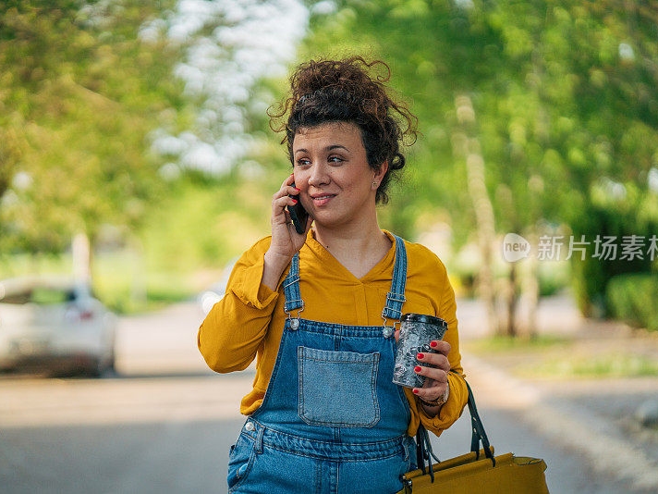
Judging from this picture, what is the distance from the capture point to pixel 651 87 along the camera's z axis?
8.00 meters

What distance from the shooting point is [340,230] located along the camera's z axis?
2373 millimetres

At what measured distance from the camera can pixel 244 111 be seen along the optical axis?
1583 cm

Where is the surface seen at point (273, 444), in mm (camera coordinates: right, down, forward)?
(-149, 525, 2211)

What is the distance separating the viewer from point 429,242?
147 ft

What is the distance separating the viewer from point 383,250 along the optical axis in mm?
2399

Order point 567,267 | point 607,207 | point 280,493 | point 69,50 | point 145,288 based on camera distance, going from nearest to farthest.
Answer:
point 280,493, point 69,50, point 607,207, point 567,267, point 145,288

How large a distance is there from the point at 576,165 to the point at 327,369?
35.3 ft

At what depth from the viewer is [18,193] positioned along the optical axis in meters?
14.6

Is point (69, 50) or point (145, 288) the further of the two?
point (145, 288)

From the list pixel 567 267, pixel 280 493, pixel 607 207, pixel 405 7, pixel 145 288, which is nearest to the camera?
pixel 280 493

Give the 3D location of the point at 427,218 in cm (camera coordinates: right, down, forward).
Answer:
(501, -144, 4220)

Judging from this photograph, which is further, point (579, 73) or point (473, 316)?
point (473, 316)

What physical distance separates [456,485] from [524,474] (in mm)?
252

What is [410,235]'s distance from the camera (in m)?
33.4

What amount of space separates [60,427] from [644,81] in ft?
22.8

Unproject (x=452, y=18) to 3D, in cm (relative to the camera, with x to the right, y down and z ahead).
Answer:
(194, -359, 1305)

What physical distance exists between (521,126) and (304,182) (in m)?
10.6

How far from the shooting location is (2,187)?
13.7 metres

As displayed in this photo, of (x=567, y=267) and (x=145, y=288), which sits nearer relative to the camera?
(x=567, y=267)

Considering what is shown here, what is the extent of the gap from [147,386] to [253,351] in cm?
1032

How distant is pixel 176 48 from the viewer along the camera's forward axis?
12229mm

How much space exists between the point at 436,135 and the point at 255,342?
1458 cm
